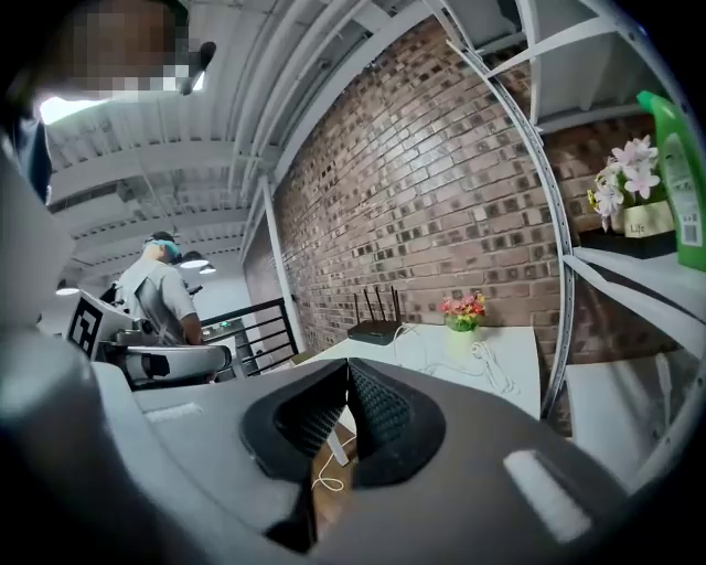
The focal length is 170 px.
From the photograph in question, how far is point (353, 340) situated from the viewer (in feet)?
2.694

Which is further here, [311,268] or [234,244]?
[234,244]

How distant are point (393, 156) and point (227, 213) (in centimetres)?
344.4

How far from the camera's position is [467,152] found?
18.27 inches

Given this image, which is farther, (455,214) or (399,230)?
(399,230)

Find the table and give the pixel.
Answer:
[521, 355]

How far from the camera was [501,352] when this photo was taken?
38.6cm

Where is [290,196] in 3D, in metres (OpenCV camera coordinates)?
(-0.641, -0.858, 1.556)

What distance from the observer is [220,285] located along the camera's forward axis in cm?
386.5

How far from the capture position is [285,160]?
58.60 inches

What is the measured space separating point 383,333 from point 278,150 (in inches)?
90.40

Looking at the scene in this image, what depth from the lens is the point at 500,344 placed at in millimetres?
420

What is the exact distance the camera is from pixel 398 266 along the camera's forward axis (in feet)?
2.740

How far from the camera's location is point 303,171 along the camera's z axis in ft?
4.211

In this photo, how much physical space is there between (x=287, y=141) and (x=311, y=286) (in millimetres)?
1723

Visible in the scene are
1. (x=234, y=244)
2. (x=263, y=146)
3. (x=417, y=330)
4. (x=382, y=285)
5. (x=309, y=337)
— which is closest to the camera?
(x=417, y=330)

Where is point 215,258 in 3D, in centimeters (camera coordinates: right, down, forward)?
(-379.9, -58.6, 382.5)

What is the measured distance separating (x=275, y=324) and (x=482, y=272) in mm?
2213
